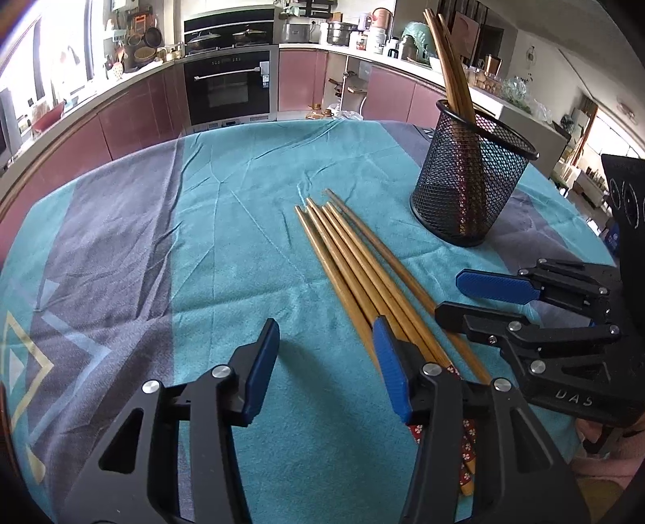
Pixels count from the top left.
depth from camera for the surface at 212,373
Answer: Approx. 7.2 centimetres.
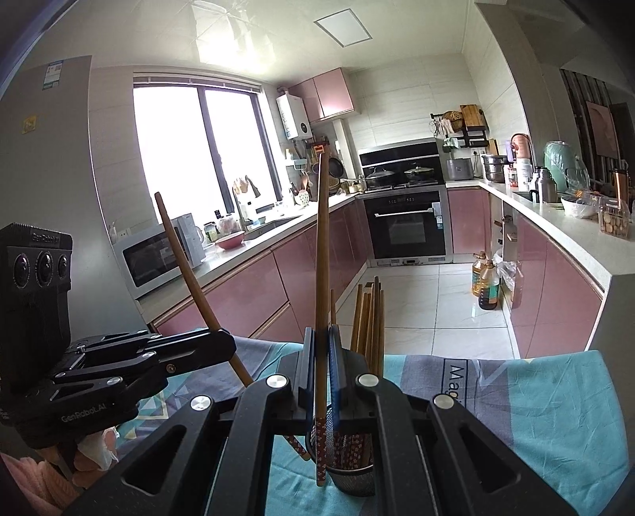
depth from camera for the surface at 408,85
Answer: Approx. 190.7 centimetres.
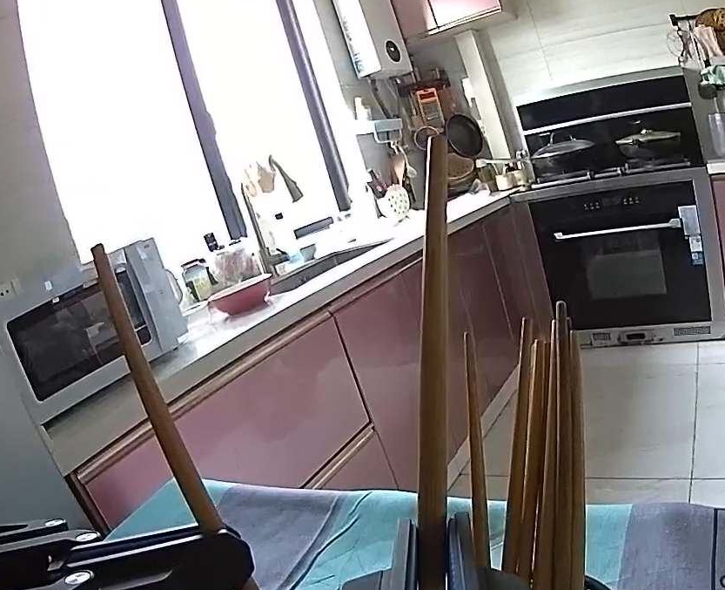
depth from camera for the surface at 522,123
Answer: Approx. 258.1 centimetres.
